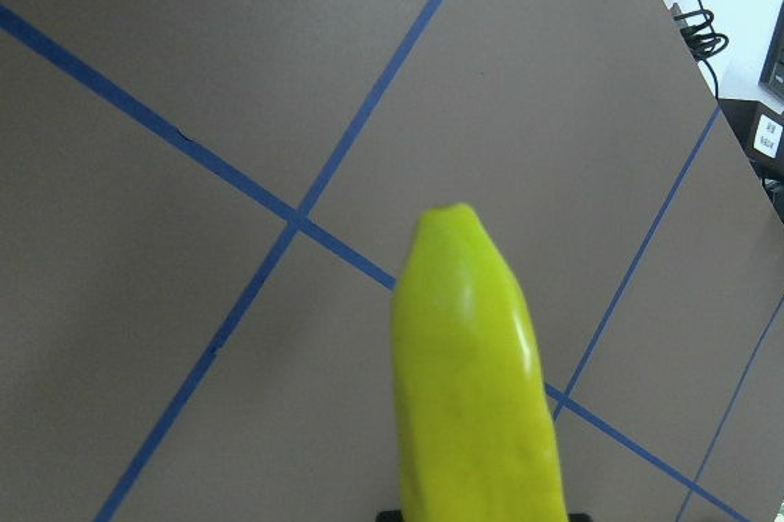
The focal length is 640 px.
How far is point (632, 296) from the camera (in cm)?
73.9
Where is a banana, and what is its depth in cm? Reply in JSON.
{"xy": [481, 469], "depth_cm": 13.4}
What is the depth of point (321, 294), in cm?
47.8
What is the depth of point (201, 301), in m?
0.42
